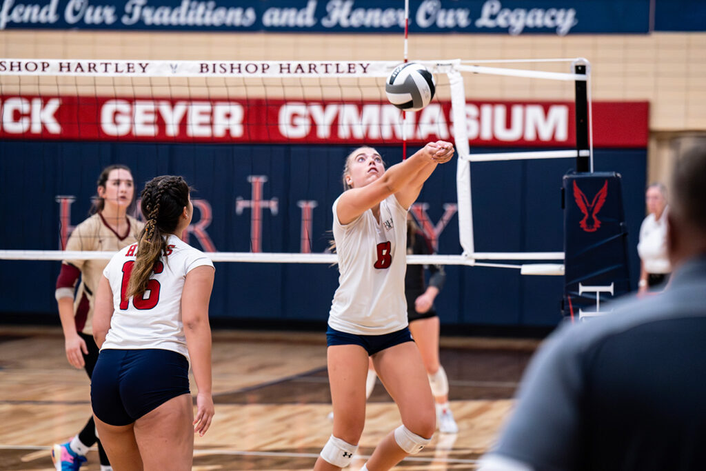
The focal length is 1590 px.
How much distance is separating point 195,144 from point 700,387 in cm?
1930

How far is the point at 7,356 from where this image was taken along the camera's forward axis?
61.1 feet

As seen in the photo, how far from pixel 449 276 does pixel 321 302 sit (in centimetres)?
181

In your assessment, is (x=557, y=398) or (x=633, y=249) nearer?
(x=557, y=398)

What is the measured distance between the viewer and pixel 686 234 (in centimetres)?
248

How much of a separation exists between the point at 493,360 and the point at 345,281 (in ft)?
37.6

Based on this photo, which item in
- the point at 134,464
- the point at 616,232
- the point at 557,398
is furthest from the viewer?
the point at 616,232

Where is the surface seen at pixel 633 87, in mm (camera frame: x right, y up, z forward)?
(3677, 1931, 20797)

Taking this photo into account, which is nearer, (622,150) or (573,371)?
(573,371)

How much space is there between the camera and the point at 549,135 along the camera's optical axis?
20.8 m

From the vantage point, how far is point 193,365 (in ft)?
20.3

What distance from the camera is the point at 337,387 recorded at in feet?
24.9

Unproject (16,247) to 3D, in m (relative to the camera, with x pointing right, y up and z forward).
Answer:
(-4.54, -0.17, 21.45)

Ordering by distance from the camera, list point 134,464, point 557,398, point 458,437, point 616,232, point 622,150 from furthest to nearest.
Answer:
1. point 622,150
2. point 458,437
3. point 616,232
4. point 134,464
5. point 557,398

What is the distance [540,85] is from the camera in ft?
69.1

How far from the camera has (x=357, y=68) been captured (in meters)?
10.00

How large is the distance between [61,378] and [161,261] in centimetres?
1047

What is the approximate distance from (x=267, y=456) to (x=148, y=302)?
15.9ft

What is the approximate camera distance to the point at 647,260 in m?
15.4

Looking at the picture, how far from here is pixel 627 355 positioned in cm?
238

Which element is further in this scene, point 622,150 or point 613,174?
point 622,150

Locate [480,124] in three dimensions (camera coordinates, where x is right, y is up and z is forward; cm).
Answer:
(168, 147, 2103)

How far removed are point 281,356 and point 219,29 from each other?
16.5ft
